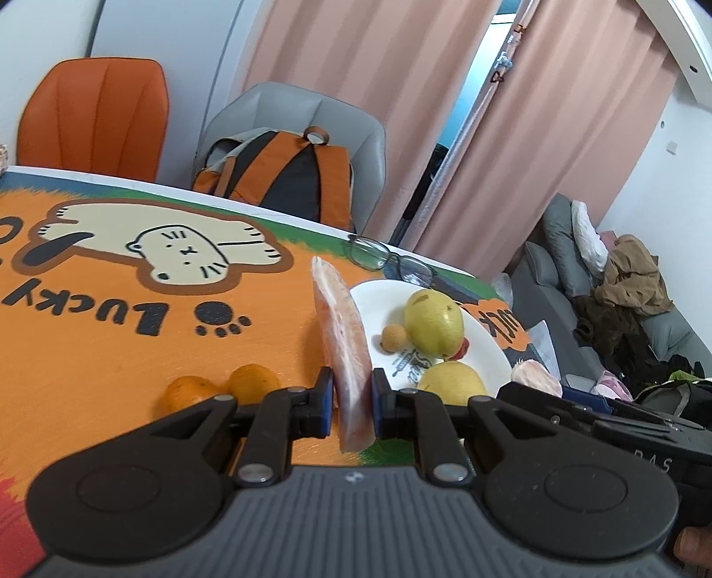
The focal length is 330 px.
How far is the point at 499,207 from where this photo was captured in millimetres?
1743

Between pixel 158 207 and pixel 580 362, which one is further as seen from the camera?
pixel 580 362

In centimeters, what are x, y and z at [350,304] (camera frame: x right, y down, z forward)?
(-0.2, 0.7, 14.9)

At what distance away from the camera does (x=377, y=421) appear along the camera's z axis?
0.105 m

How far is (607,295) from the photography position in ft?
4.931

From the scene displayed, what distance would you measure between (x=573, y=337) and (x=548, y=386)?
166.6cm

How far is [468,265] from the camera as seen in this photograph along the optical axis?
200.0cm

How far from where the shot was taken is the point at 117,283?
26.0cm

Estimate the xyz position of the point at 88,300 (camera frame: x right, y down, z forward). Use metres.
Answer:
(-0.242, 0.009, 0.229)

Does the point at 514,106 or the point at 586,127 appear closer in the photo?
the point at 514,106

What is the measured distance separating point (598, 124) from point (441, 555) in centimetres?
233.8

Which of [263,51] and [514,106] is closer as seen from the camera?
[263,51]

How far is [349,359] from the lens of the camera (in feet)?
0.443

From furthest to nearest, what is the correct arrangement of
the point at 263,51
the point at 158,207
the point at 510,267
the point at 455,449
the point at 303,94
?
the point at 510,267 → the point at 263,51 → the point at 303,94 → the point at 158,207 → the point at 455,449

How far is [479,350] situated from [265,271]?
260 mm

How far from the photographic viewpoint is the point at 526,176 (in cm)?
163.8

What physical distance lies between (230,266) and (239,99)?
593 millimetres

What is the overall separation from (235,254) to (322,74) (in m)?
1.227

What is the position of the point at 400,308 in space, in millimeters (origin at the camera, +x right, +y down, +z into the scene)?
(51, 22, 372)

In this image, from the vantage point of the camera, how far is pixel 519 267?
197.7cm

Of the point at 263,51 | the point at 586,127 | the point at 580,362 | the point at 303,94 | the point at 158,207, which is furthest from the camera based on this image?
the point at 586,127

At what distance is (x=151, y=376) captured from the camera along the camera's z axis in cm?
21.1

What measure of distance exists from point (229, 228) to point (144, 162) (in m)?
0.625
